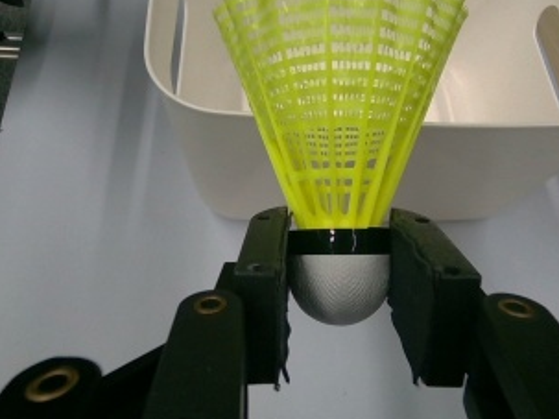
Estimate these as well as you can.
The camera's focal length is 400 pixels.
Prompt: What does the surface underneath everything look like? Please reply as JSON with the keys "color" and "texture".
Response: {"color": "light bluish-grey", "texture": "smooth and plain"}

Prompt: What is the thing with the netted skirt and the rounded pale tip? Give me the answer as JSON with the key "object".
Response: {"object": "shuttlecock"}

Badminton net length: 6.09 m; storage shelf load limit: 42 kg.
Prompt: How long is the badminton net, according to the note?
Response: The badminton net is 6.09 m long.

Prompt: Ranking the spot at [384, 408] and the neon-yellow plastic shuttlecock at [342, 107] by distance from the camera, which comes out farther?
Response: the spot at [384, 408]

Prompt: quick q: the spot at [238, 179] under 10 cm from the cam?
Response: no

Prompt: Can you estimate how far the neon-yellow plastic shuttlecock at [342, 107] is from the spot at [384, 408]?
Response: 25.0 cm

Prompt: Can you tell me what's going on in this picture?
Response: A black gripper is holding a neon-yellow shuttlecock by its base, next to an open white bin on a pale surface.

